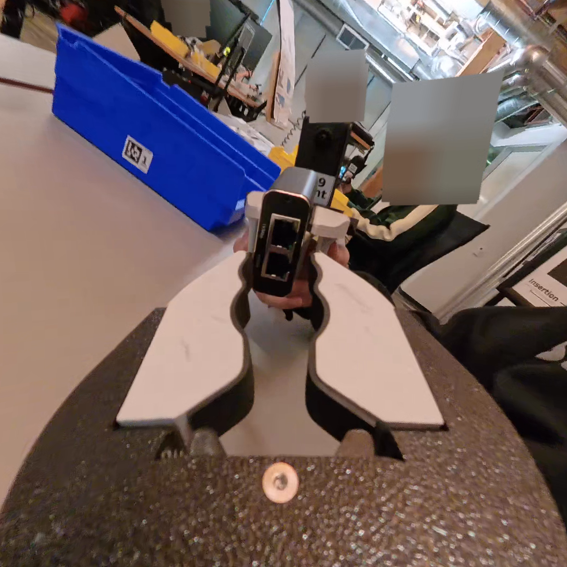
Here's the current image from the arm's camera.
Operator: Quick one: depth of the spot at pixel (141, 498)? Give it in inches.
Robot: 1.9 inches.
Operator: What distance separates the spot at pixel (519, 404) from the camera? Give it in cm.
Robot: 28.9 centimetres.
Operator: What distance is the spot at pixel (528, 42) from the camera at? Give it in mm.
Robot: 2779 millimetres.
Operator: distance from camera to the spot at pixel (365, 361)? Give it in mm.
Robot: 75 millimetres.
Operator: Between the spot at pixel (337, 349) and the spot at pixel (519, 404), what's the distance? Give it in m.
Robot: 0.317 metres.
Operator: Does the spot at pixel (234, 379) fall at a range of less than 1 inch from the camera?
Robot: No.
